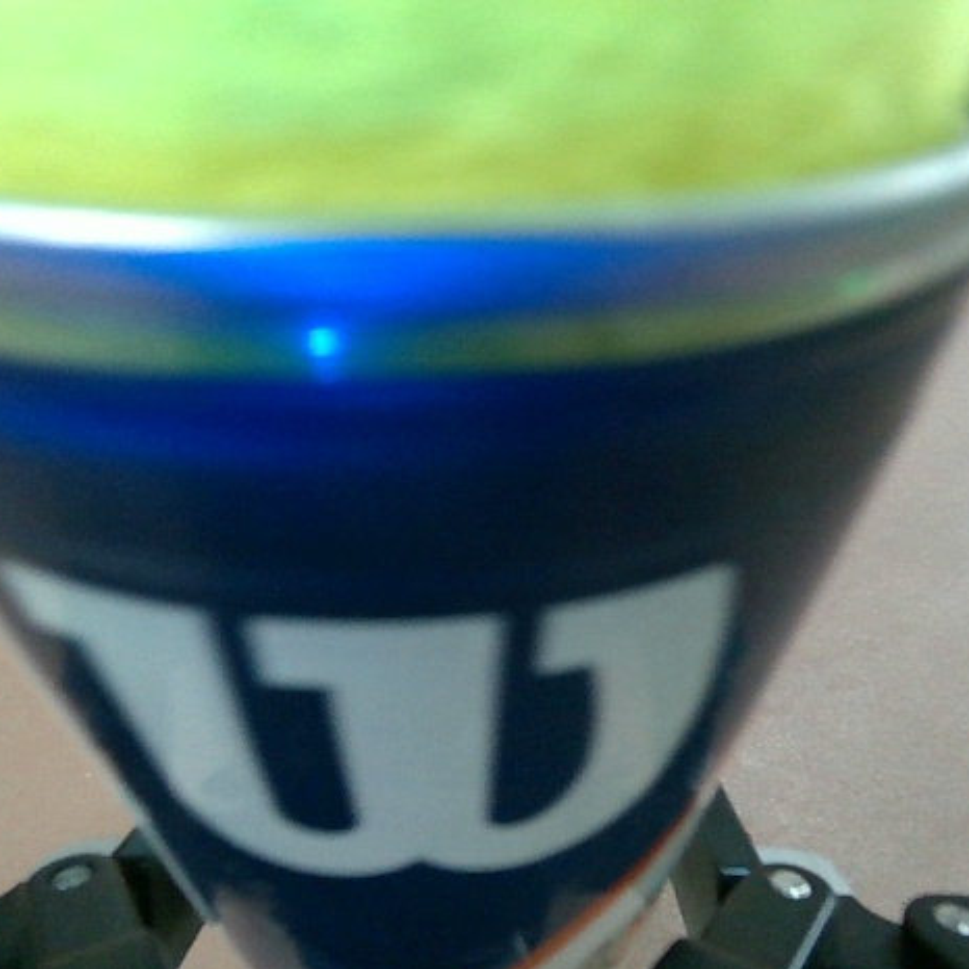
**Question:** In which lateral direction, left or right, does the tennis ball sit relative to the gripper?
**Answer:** left

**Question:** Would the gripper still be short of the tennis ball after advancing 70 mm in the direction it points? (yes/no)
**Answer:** yes

